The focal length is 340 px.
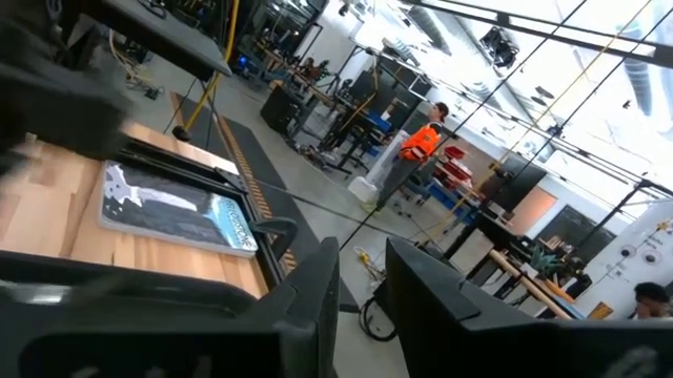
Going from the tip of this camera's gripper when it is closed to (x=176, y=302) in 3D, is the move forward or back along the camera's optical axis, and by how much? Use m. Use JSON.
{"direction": "forward", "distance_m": 0.259}

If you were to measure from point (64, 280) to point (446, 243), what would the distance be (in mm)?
3679

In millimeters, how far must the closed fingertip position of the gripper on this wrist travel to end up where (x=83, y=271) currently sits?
321

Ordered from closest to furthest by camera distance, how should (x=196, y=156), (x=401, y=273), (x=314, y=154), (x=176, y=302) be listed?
(x=401, y=273), (x=176, y=302), (x=196, y=156), (x=314, y=154)

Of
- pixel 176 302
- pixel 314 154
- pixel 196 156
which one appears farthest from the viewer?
pixel 314 154

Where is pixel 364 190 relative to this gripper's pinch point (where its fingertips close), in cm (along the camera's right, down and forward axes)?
(38.4, -1.9, 437.6)

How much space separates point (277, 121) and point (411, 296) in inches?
181.82

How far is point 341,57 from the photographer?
4.697 m

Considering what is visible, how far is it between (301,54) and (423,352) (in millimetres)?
5023

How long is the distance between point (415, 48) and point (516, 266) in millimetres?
3457

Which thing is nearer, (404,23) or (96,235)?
(96,235)

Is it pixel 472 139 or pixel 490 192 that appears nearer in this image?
pixel 490 192

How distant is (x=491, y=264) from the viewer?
2468 millimetres

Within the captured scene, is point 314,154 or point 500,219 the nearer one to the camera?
point 500,219

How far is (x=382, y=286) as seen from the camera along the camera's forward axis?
2.405 meters

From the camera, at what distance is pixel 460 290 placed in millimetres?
69

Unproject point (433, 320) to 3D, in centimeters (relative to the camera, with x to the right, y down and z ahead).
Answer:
(2.1, 2.7, 7.0)

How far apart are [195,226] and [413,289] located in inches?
18.22

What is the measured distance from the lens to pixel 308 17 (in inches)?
180.53

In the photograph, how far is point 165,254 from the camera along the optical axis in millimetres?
415

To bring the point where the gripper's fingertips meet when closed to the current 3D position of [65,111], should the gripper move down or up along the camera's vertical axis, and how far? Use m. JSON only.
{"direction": "up", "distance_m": 0.060}

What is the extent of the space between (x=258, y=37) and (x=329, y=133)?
1.669m

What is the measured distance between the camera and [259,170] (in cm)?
318.1

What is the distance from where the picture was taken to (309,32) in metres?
4.632

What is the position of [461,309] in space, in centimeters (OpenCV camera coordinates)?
(2.3, 2.2, 6.2)

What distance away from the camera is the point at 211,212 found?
54.1cm

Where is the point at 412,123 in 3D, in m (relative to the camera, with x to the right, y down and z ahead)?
(1.068, -0.917, 4.629)
